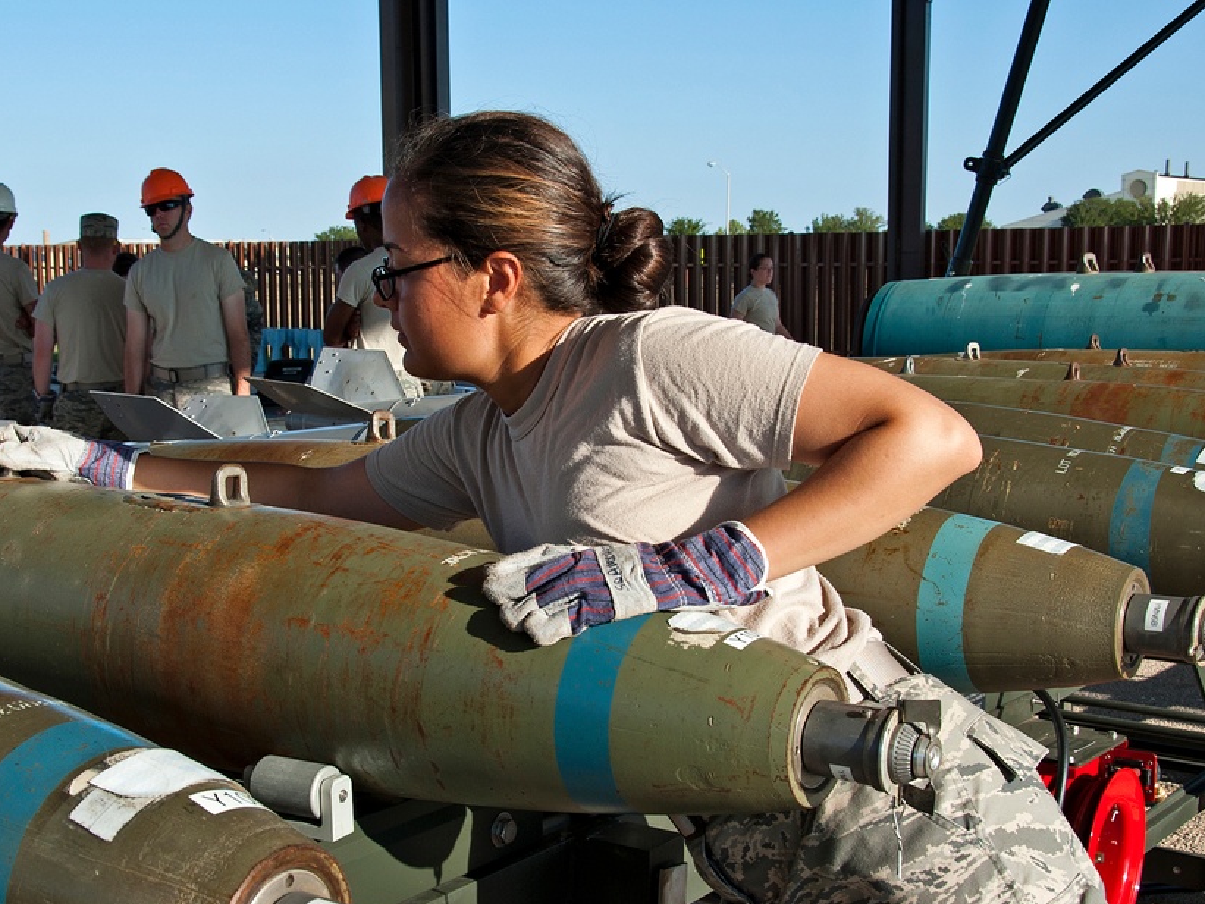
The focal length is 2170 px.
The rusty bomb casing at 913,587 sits 261 cm from the camera.
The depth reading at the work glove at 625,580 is 190 cm.
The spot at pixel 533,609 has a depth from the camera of 190 cm.
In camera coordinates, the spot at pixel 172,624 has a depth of 212 cm.
